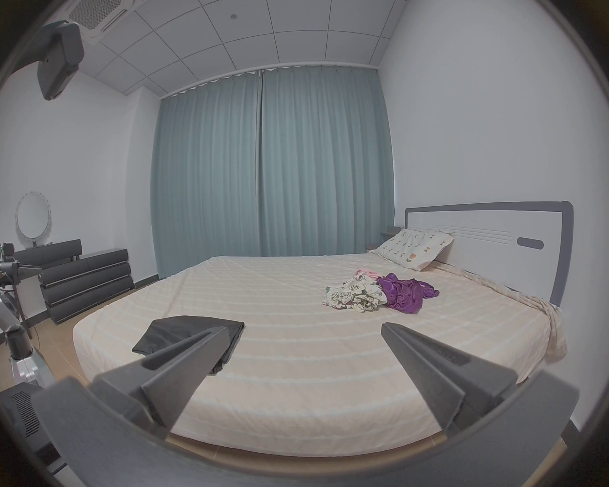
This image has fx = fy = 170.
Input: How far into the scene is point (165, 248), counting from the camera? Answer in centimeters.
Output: It's about 202.1 cm away.
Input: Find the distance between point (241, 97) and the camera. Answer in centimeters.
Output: Approximately 172.1 cm.
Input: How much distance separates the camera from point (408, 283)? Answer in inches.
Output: About 28.4 in.
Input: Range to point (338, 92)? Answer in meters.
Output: I'd say 1.703 m.
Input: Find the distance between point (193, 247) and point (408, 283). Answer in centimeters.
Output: I'd say 235.8 cm.
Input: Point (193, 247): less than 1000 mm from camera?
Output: No
